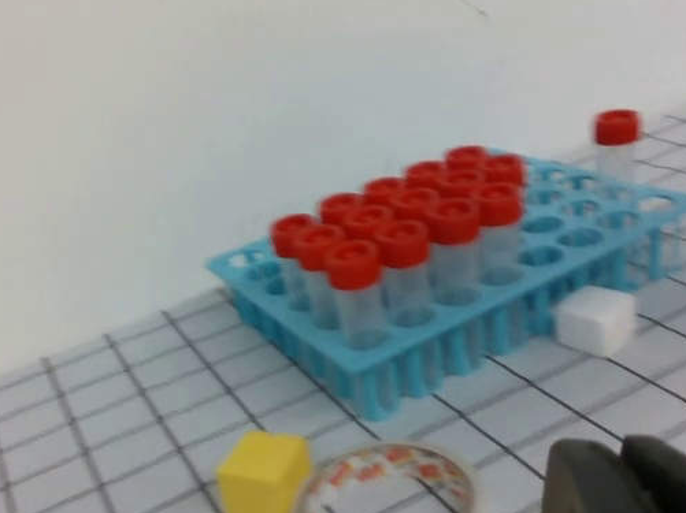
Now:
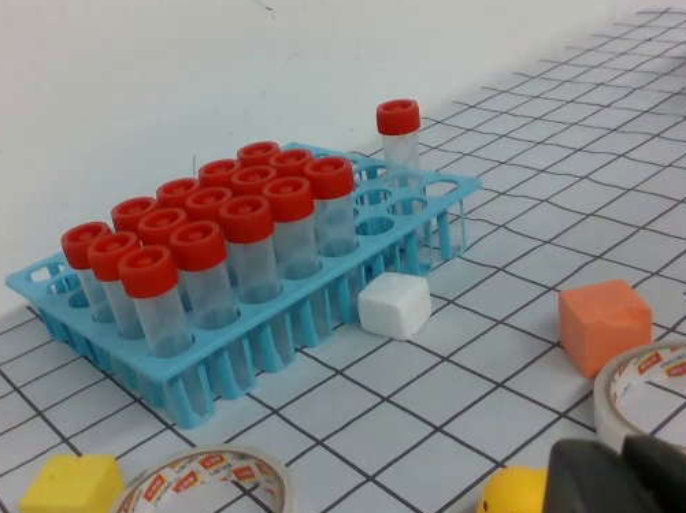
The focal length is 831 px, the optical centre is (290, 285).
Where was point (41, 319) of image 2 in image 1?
[232, 303]
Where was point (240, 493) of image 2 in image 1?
[423, 490]
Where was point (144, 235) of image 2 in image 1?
[351, 230]
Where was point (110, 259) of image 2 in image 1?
[316, 250]
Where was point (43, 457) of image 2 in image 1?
[234, 432]
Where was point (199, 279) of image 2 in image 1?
[398, 277]
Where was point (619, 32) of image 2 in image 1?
out of view
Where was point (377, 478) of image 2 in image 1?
hidden
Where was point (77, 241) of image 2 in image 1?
[284, 230]
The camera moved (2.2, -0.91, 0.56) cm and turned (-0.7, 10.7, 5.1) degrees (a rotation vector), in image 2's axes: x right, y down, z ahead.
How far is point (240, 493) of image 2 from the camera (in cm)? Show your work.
In image 1: (423, 490)
Lens distortion: small
With the camera's turn undone = (423, 490) rotated by (0.7, -10.7, -5.1) degrees = (284, 471)
Disparity in x = 284 - 240 = 44 px
Pixels from centre = 284 - 290 = -6 px
Depth = (focal length * move right - pixels from centre * move ahead) / disparity = (831 * 2.2 - (-6) * 0.56) / 44 = (1828.2 - (-3.36)) / 44 = 1831.56 / 44 = 41.6 cm
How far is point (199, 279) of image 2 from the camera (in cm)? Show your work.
In image 1: (398, 277)
Lens distortion: small
With the camera's turn undone = (398, 277) rotated by (0.7, -10.7, -5.1) degrees = (241, 264)
Disparity in x = 241 - 199 = 42 px
Pixels from centre = 241 - 290 = -49 px
Depth = (focal length * move right - pixels from centre * move ahead) / disparity = (831 * 2.2 - (-49) * 0.56) / 42 = (1828.2 - (-27.44)) / 42 = 1855.64 / 42 = 44.2 cm
